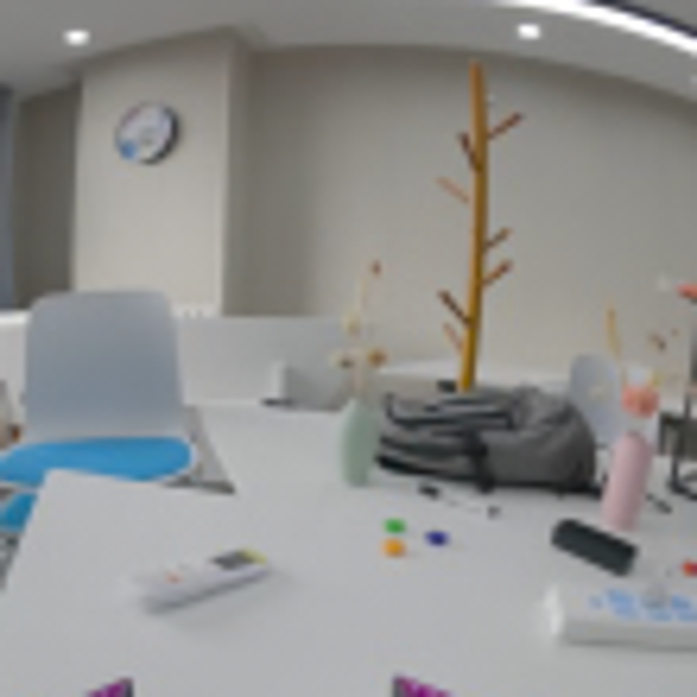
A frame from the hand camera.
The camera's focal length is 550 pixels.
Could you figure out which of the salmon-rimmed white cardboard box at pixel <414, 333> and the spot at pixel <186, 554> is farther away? I can't find the salmon-rimmed white cardboard box in this picture.
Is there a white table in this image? Yes
